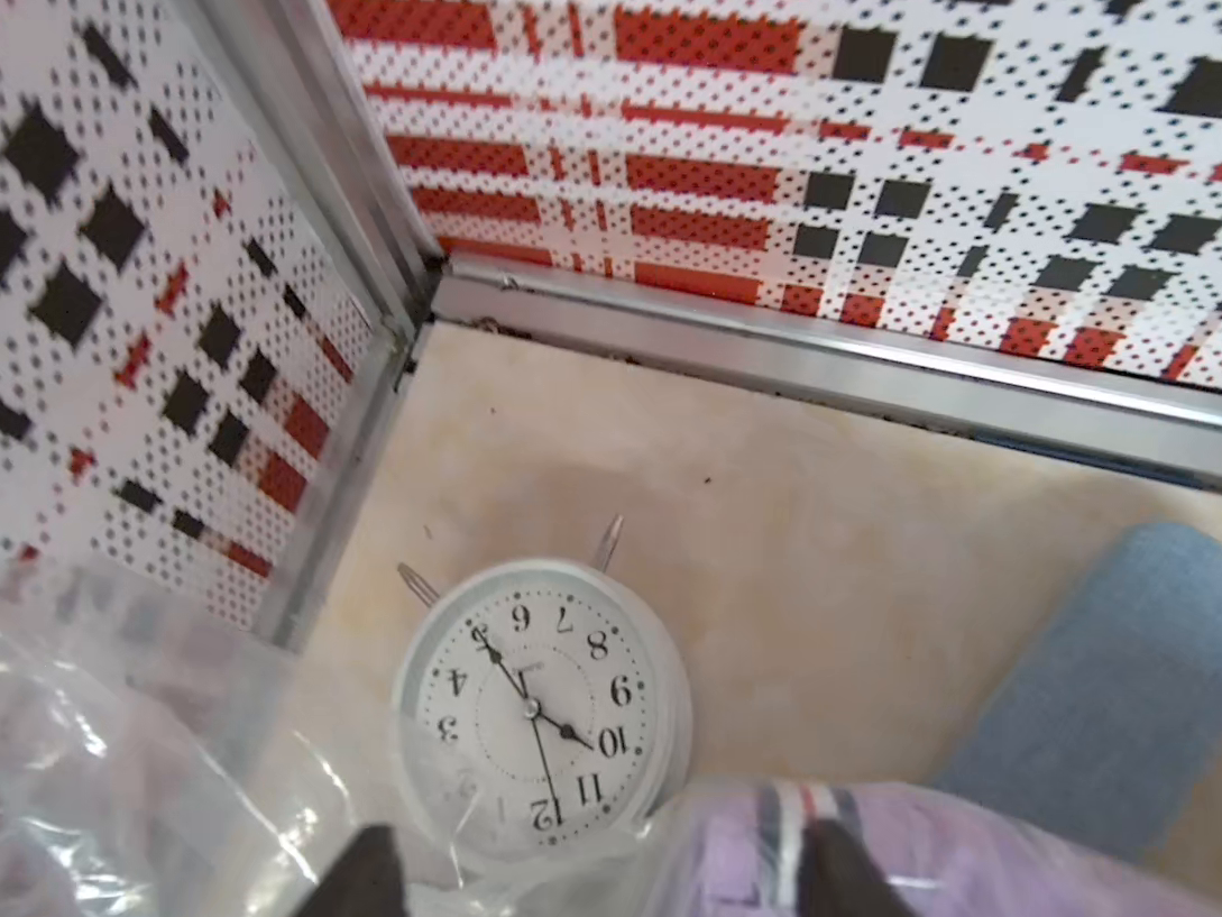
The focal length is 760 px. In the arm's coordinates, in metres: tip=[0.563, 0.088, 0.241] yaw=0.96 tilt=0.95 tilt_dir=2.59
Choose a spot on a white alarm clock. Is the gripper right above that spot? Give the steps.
White alarm clock: pixel (542, 682)
Spot straight below the gripper: (637, 851)
Error right in the image ≈ -0.033 m
Error up in the image ≈ 0.052 m
Image right, in the arm's axes = (cos(yaw), sin(yaw)) = (cos(0.96), sin(0.96)) = (0.574, 0.819)
Image up, in the arm's axes = (-sin(yaw), cos(yaw)) = (-0.819, 0.574)
Move = error right × image right + error up × image up = -0.033 × (0.574, 0.819) + 0.052 × (-0.819, 0.574) = (-0.062, 0.003) m
New position = tip + move = (0.563, 0.088) + (-0.062, 0.003) = (0.501, 0.091) m
Length of the move = √((-0.062)² + 0.003²) = 0.062 m
Lined up (within 0.02 m)? 0.062 ≥ 0.02, so no
